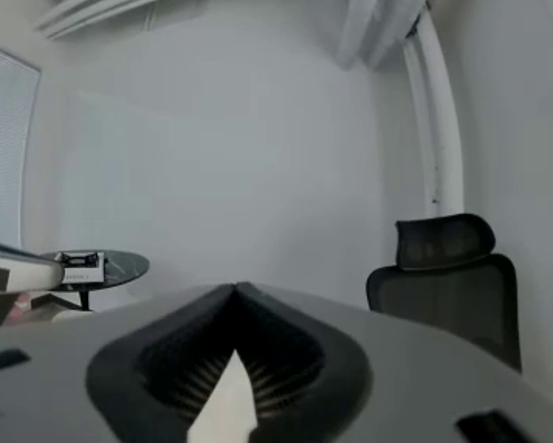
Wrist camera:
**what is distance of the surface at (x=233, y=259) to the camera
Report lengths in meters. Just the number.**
1.59

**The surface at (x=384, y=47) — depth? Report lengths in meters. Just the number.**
1.15

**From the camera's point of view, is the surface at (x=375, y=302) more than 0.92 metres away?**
no

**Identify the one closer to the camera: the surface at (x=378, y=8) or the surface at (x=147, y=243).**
surface at (x=378, y=8)

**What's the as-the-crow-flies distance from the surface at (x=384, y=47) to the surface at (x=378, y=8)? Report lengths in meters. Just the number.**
0.25

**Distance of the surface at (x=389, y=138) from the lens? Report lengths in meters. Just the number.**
1.45

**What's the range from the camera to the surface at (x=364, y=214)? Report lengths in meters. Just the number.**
1.51

